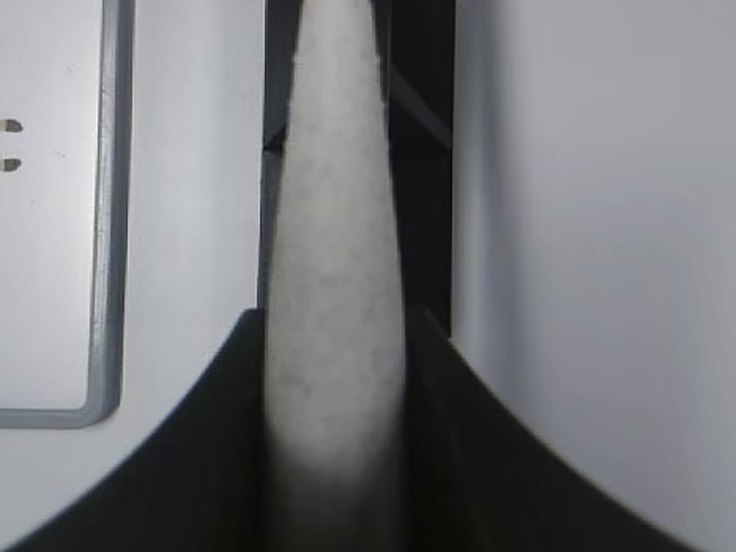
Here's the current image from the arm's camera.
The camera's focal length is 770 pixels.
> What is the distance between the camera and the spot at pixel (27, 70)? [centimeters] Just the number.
30.4
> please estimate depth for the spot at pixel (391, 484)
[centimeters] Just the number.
9.0
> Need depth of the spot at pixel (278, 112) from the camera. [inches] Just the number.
12.1
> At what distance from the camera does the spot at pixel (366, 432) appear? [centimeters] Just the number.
8.9
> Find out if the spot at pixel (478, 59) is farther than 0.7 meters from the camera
No.
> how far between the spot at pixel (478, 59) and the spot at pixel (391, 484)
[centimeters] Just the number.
25.0
